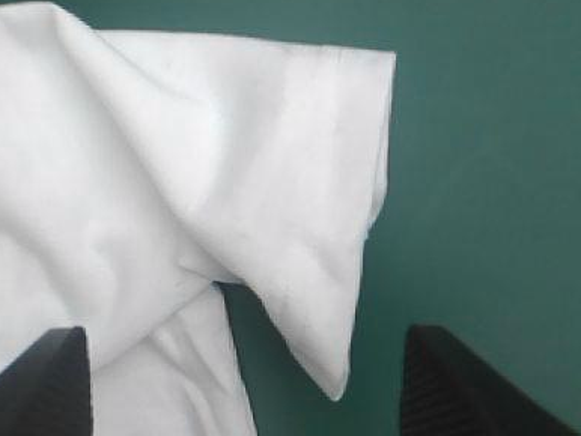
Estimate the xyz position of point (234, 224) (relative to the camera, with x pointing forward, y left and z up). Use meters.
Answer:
(0.202, 0.015, -0.002)

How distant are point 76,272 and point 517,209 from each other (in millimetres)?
132

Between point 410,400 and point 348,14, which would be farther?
point 348,14

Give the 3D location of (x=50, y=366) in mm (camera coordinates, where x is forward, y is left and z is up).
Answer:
(101, 33, -20)

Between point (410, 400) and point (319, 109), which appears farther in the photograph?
point (319, 109)

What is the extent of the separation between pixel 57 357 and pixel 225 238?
0.100 m

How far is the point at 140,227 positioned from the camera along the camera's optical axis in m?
0.212

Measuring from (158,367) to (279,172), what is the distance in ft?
0.238

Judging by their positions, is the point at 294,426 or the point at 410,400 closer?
the point at 410,400

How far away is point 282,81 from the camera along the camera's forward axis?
20.9cm

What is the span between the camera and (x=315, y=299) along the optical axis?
20.4 cm

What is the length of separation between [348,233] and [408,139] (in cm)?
4.2

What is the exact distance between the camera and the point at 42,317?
0.210m

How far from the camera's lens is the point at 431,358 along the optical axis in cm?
10.7

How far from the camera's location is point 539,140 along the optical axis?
23.0 cm

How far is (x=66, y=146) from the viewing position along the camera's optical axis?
211 mm

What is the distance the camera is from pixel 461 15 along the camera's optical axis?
0.229m

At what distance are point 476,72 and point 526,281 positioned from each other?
2.54 inches

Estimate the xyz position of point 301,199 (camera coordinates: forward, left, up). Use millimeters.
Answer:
(206, -3, 5)

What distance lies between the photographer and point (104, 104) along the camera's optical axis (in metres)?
0.204

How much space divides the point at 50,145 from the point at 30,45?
29 millimetres
